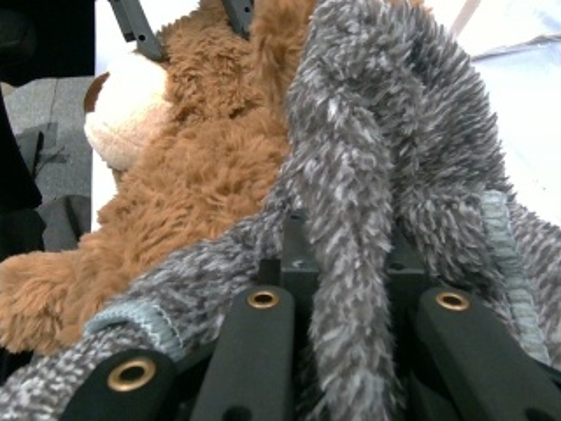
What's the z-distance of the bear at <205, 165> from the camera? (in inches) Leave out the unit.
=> 7
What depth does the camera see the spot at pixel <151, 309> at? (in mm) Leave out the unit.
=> 83
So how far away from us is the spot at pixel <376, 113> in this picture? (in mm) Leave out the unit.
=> 92
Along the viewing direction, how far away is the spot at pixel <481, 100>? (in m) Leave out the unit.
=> 0.11
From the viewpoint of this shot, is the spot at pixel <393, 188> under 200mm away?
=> Yep.
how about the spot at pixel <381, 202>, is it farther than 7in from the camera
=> Nope.
